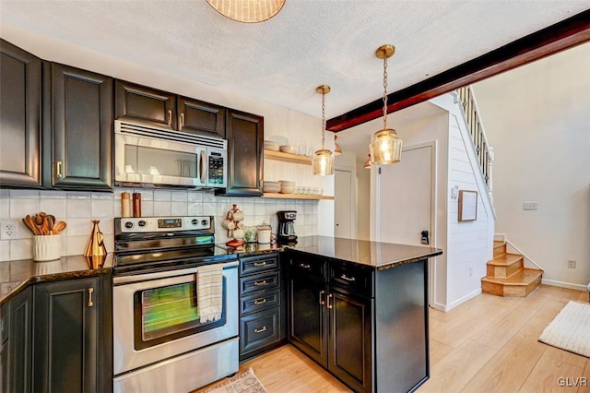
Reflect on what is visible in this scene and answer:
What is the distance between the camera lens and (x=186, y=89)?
2520mm

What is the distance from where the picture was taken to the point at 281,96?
2.92m

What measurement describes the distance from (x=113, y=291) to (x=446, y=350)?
280cm

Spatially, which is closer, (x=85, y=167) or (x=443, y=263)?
(x=85, y=167)

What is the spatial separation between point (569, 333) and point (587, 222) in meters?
2.45

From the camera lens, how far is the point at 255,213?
2.92m

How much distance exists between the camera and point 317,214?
3473 millimetres

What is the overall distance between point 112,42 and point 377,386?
10.0 ft

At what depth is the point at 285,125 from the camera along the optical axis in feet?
10.6

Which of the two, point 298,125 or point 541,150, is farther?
point 541,150

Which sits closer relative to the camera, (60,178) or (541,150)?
(60,178)

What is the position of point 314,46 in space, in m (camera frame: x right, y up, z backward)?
(0.15, 1.12, -1.98)

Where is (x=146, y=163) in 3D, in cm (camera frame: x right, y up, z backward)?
(-113, 25, -200)

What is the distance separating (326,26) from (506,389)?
2.88m

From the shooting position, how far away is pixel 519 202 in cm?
477

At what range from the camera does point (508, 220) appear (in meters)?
4.92

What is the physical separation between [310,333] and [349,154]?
3893mm

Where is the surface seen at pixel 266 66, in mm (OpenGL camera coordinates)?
(-245, 1127, -2297)

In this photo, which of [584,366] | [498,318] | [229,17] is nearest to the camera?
[229,17]

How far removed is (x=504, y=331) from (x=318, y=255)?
239 cm

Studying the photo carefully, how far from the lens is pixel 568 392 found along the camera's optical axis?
1894 mm

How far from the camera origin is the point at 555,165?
4402 mm

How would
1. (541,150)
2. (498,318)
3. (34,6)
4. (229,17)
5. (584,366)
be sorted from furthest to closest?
(541,150) → (498,318) → (584,366) → (34,6) → (229,17)
